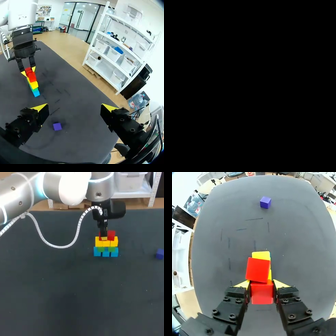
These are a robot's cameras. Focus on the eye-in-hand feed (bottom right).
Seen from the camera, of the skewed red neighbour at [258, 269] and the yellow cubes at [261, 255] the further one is the yellow cubes.
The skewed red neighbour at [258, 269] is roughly 2.9cm across.
